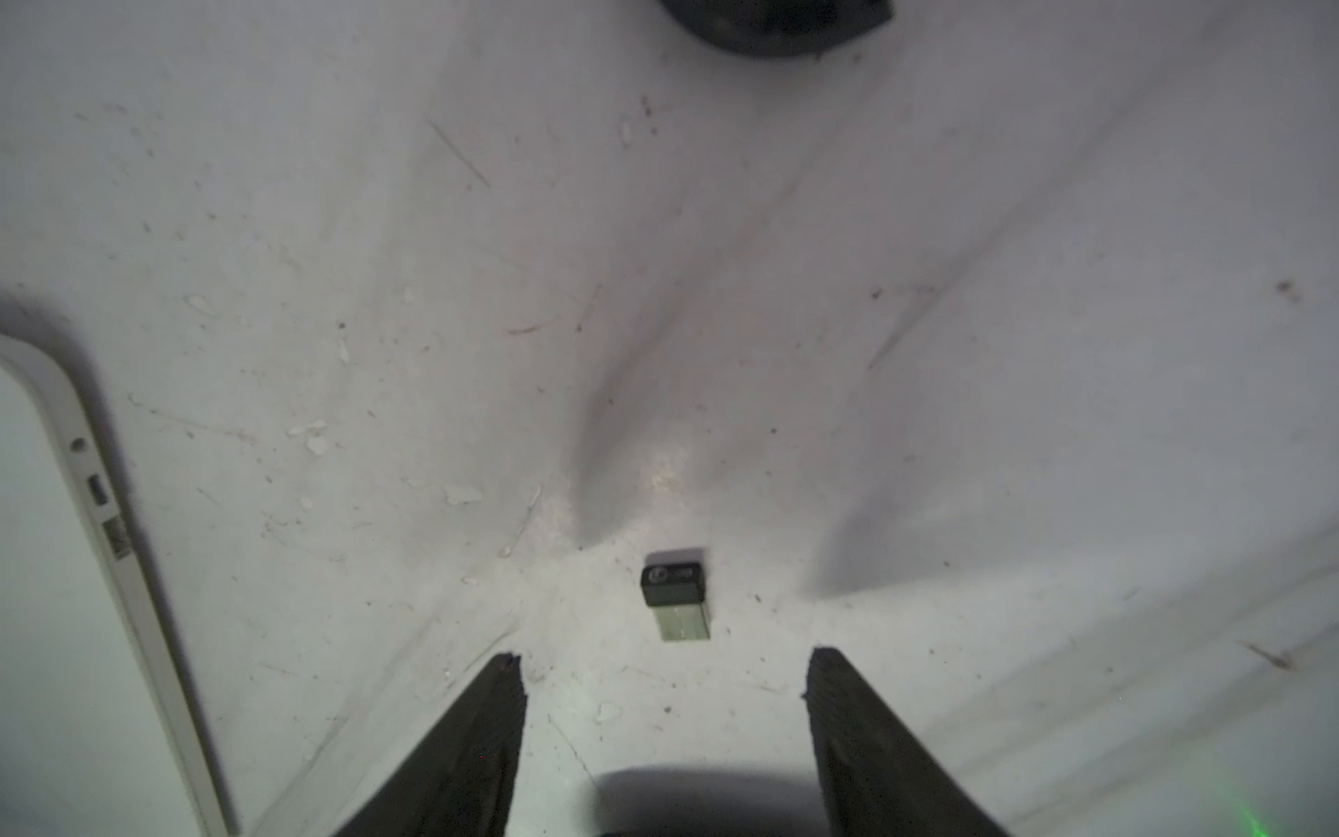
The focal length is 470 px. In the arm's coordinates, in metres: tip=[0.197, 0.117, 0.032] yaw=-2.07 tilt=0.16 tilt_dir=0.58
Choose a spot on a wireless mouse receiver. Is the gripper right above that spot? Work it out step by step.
Wireless mouse receiver: at (673, 602)
Going straight down, the gripper lands at: (673, 612)
Offset right in the image ≈ 0.000 m
Offset up in the image ≈ 0.004 m
Image right, in the arm's axes = (cos(yaw), sin(yaw)) = (cos(-2.07), sin(-2.07)) = (-0.479, -0.878)
Image up, in the arm's axes = (-sin(yaw), cos(yaw)) = (0.878, -0.479)
Move = offset right × image right + offset up × image up = 0.000 × (-0.479, -0.878) + 0.004 × (0.878, -0.479) = (0.004, -0.002) m
Target = tip + move = (0.197, 0.117) + (0.004, -0.002) = (0.201, 0.115) m
Distance to move = √(0.004² + (-0.002)²) = 0.004 m
Lined up (within 0.02 m)? 0.004 < 0.02, so yes
